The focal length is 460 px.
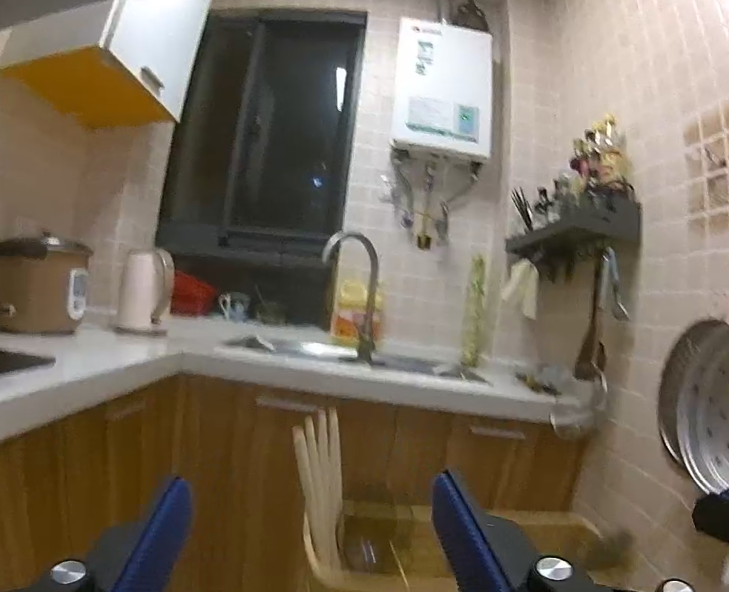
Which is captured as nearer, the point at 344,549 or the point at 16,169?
the point at 344,549

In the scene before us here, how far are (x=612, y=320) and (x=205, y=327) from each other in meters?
1.209

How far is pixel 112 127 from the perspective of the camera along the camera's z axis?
133.1 cm

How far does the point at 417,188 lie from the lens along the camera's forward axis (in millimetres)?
1582

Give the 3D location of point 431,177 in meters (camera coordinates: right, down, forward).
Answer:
(0.242, -0.422, 1.570)

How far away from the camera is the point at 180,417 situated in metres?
0.997

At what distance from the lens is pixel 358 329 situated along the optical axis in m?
1.490

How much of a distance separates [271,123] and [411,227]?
0.680m

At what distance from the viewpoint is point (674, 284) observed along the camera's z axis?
0.793 metres

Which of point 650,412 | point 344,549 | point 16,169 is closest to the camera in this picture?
point 344,549

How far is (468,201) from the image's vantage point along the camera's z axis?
5.270 ft

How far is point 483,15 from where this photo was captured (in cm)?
161.1

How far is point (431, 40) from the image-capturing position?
1495 millimetres

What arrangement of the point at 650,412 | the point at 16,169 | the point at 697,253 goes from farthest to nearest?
the point at 16,169
the point at 650,412
the point at 697,253

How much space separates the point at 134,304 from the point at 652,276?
1.296 m

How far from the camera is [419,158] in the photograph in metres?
1.567

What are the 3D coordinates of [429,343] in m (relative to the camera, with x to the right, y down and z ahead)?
(0.231, 0.163, 1.596)

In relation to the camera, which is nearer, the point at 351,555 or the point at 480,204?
the point at 351,555

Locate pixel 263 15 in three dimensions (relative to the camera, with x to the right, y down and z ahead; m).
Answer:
(-0.380, -1.212, 1.646)

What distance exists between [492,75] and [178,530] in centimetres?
180.0

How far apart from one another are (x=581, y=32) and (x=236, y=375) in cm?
152.5

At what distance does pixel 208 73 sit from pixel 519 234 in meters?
1.375

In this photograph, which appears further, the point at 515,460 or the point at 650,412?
the point at 515,460
